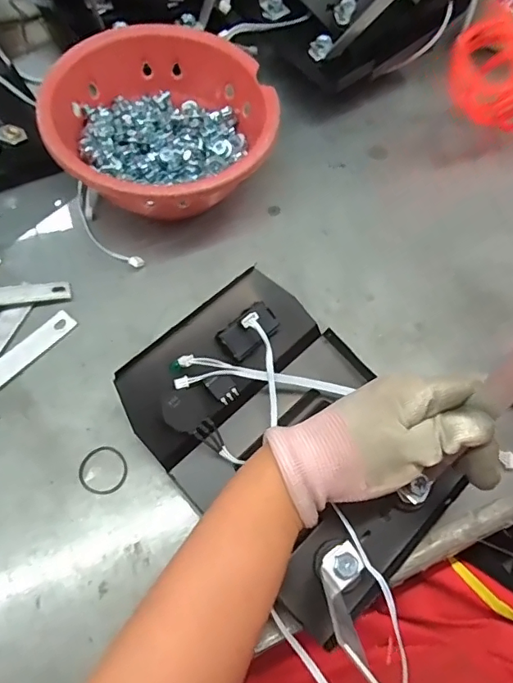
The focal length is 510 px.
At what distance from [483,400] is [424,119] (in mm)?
364

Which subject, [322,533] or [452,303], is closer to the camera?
[322,533]

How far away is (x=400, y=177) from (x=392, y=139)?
4.8 centimetres

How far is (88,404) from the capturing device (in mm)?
356

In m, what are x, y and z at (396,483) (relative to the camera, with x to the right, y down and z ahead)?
(0.076, 0.078, 0.276)

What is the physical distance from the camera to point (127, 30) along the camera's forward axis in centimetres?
42.7

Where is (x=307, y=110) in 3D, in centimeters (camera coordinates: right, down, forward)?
(5.1, -23.2, 50.7)

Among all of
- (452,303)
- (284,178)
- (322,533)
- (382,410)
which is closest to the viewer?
(382,410)

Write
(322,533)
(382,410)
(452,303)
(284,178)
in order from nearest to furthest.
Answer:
(382,410) → (322,533) → (452,303) → (284,178)

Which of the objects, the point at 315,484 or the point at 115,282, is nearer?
the point at 315,484

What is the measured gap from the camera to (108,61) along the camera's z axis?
1.402 feet

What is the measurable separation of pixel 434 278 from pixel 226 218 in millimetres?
187

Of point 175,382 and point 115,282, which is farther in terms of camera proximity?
point 115,282

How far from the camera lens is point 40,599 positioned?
0.306m

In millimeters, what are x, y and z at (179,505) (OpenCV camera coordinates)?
(-52, 110, 338)

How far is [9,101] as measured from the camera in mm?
462

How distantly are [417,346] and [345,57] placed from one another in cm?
27.4

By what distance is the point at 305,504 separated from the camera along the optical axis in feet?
0.907

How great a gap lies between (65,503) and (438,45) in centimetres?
54.1

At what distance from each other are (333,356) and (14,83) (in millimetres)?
375

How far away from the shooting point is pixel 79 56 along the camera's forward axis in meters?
0.407

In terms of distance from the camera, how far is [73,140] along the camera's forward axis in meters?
0.412

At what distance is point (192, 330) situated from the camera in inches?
13.60
